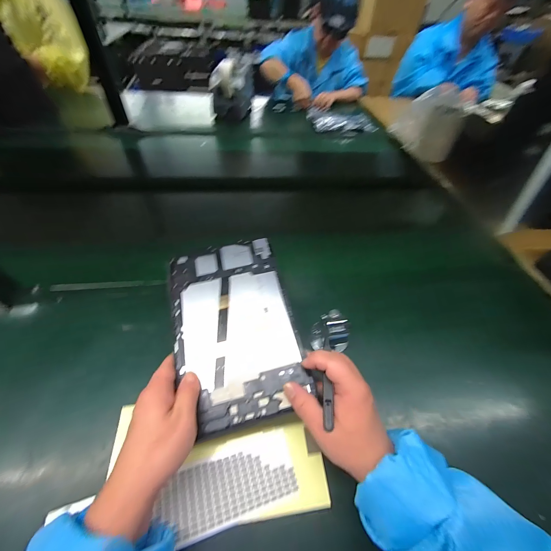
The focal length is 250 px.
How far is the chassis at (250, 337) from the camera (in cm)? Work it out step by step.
Endpoints: (203, 252), (258, 420)
Real size ≈ 22.9 cm
Size in pixels = √((258 - 203)² + (420 - 252)²) = 177 px
Distance = focal length × real size / size in pixels = 250 × 22.9 / 177 = 32.3 cm
